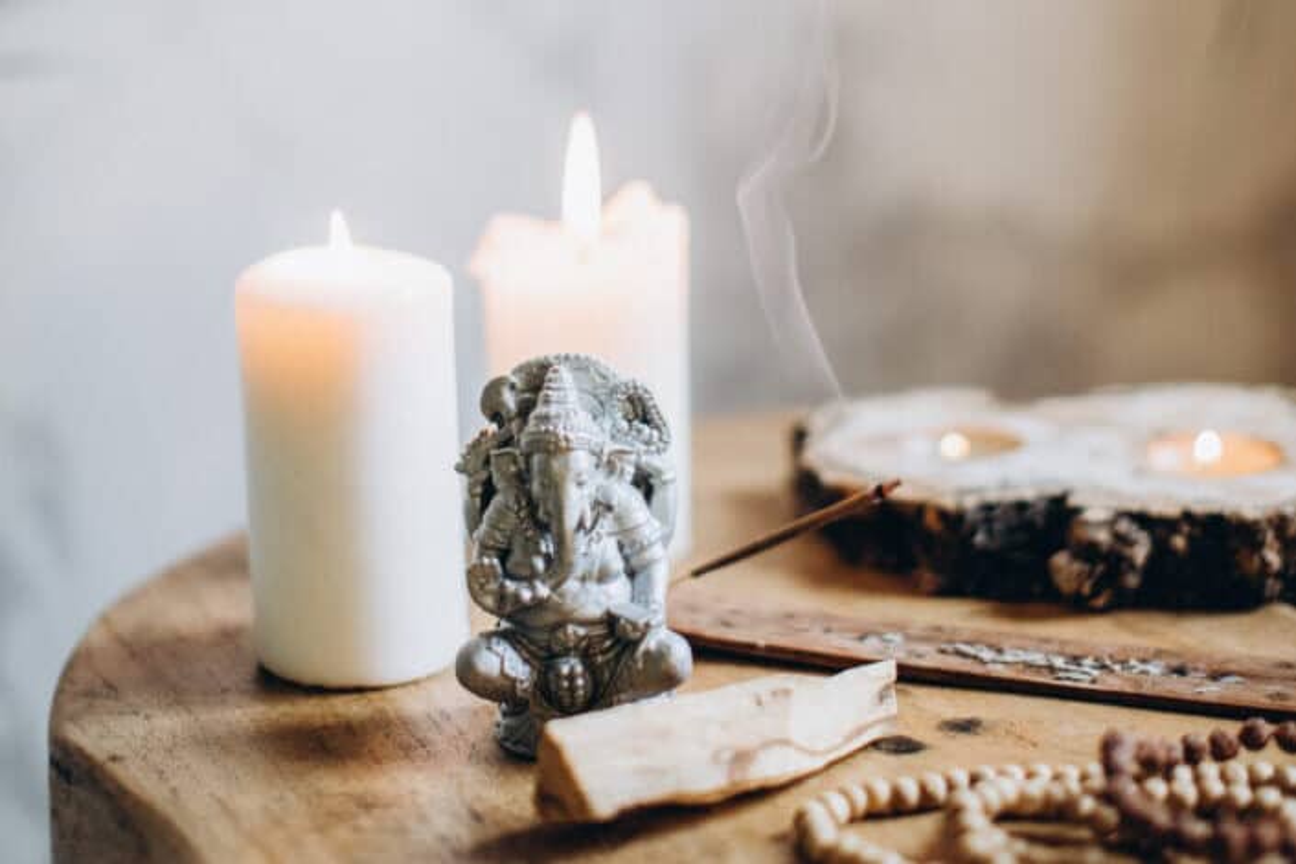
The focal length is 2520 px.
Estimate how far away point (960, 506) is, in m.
0.72
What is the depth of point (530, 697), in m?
0.62
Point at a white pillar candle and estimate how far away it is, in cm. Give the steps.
Pixel: (350, 464)
Edge pixels: (335, 214), (364, 684)
Apparent size = sqrt((364 - 335)^2 + (684 - 214)^2) = 471 px
Physical size: about 12.5 cm
Depth = focal length * physical size / apparent size = 2520 * 12.5 / 471 = 66.9 cm
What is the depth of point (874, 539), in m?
0.76
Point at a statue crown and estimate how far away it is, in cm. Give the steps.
Pixel: (561, 418)
Edge pixels: (550, 366), (568, 449)
Apparent size = sqrt((568 - 550)^2 + (449 - 366)^2) = 85 px
Physical size: about 2.1 cm
Depth = focal length * physical size / apparent size = 2520 * 2.1 / 85 = 62.3 cm
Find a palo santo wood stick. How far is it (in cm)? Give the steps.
Pixel: (708, 741)
Edge pixels: (535, 782), (892, 701)
Apparent size = sqrt((892 - 535)^2 + (782 - 701)^2) = 366 px
Physical size: about 8.5 cm
Depth = focal length * physical size / apparent size = 2520 * 8.5 / 366 = 58.5 cm
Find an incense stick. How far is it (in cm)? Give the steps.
Pixel: (800, 526)
Edge pixels: (690, 574), (899, 482)
Apparent size = sqrt((899 - 690)^2 + (574 - 482)^2) = 228 px
Physical size: about 6.2 cm
Depth = focal length * physical size / apparent size = 2520 * 6.2 / 228 = 68.5 cm
